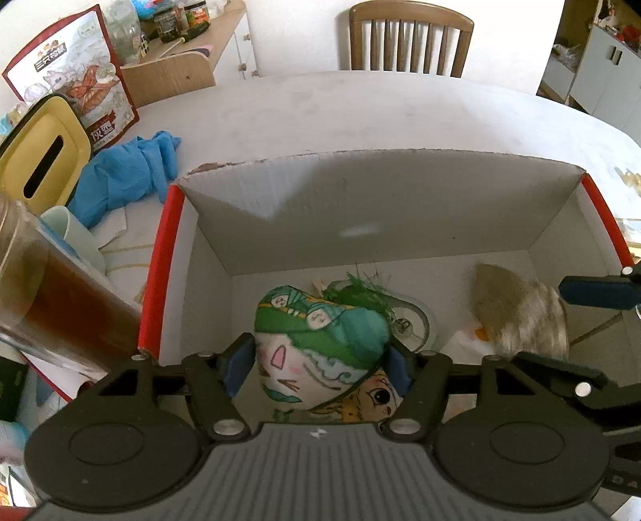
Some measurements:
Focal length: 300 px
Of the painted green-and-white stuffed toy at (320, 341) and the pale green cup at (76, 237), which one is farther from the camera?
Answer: Farther: the pale green cup
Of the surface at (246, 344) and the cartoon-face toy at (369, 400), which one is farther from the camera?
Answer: Farther: the cartoon-face toy at (369, 400)
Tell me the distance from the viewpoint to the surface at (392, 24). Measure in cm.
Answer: Looks like 73.7 centimeters.
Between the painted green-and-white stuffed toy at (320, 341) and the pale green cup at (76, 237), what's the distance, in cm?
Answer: Roughly 23.2 centimeters.
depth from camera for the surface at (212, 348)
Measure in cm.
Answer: 16.9 centimeters, roughly.
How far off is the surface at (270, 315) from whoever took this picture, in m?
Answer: That's 0.138 meters.
